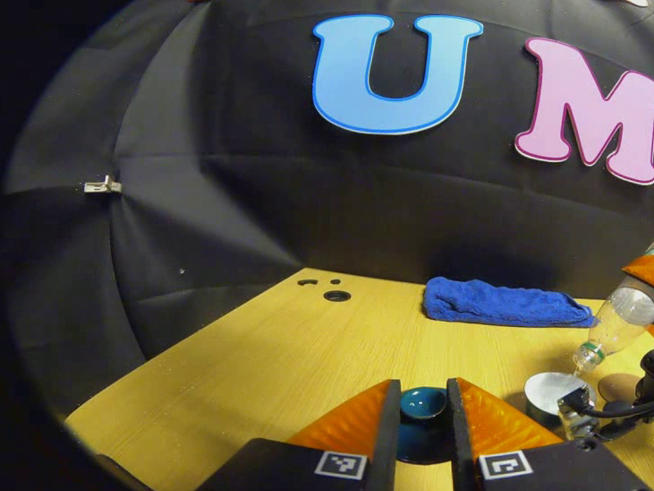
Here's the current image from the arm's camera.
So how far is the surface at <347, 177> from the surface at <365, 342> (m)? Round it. about 0.35m
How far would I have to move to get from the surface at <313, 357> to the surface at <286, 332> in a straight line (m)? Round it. about 0.08m
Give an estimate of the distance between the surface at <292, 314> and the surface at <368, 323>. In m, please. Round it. about 0.13m
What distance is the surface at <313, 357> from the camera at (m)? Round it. about 0.36m
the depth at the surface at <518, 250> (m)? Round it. about 0.51m
